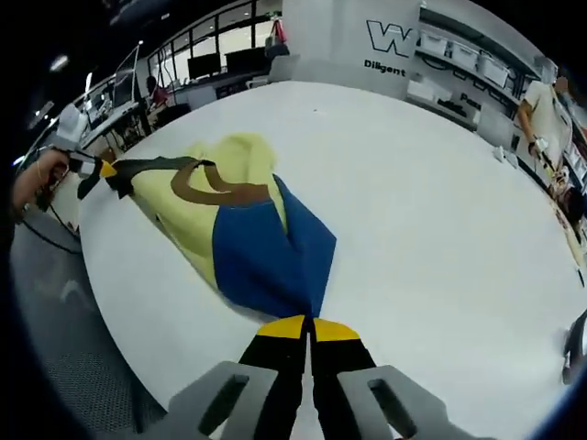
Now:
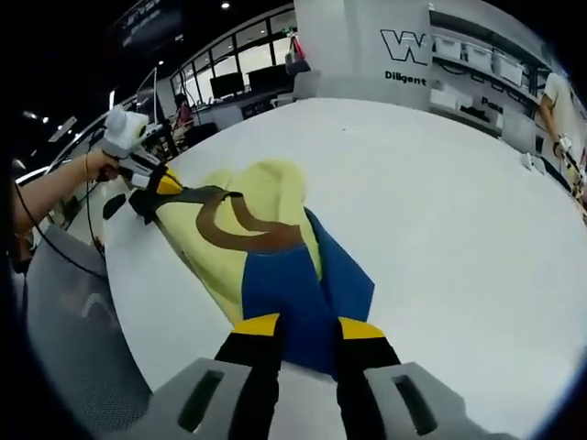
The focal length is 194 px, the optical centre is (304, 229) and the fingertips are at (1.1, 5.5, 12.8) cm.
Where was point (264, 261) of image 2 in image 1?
[235, 213]
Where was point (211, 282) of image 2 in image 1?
[183, 238]
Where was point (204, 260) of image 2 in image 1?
[177, 215]
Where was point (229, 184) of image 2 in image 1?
[202, 155]
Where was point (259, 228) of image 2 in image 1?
[229, 189]
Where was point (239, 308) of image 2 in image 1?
[211, 260]
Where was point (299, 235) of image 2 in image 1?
[267, 192]
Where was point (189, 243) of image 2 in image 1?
[163, 202]
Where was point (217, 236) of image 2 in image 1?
[191, 194]
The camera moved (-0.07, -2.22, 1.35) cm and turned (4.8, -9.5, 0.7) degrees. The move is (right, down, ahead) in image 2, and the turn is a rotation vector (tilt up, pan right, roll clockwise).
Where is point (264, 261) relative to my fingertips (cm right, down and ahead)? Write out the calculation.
In image 1: (235, 213)
Lens distortion: small
Corrected for the turn = (235, 213) rotated by (-4.8, 9.5, -0.7) degrees = (270, 230)
Disparity in y = 230 - 261 = -31 px
Pixels from centre = 230 - 229 = 1 px
Depth = (focal length × move down - pixels from centre × move ahead) / disparity = (194 × (-2.22) - 1 × 1.35) / (-31) = (-430.68 - 1.35) / (-31) = -432.03 / (-31) = 13.9 cm
Right of the camera = (x - centre x) × depth / focal length = (264 - 304) × 13.9 / 194 = -2.9 cm
Down from the camera = (y - centre y) × depth / focal length = (261 - 229) × 13.9 / 194 = 2.3 cm
Offset = (right, down, depth) - fingertips = (-2.9, 2.3, 13.9) - (1.1, 5.5, 12.8) = (-4.0, -3.2, 1.1) cm
Is that point where the fingertips would close? no
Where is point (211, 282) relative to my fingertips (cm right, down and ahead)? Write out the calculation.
In image 1: (183, 238)
Lens distortion: too large to triangulate
Depth ≈ 15.5 cm
Right of the camera ≈ -8.4 cm
Down from the camera ≈ 4.8 cm
Offset = (right, down, depth) - fingertips = (-8.4, 4.8, 15.5) - (1.1, 5.5, 12.8) = (-9.5, -0.7, 2.7) cm
Is that point where the fingertips would close? no
